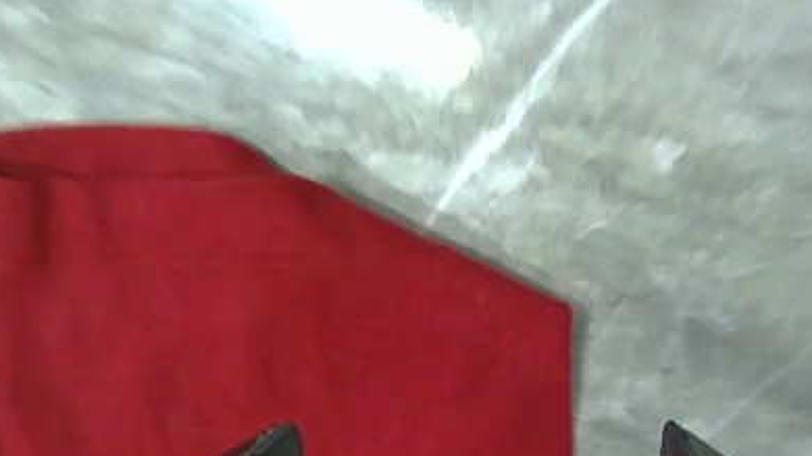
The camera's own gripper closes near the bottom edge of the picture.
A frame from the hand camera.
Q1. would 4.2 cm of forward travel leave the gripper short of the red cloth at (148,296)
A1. yes

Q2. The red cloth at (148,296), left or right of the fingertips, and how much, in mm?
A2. left: 97 mm

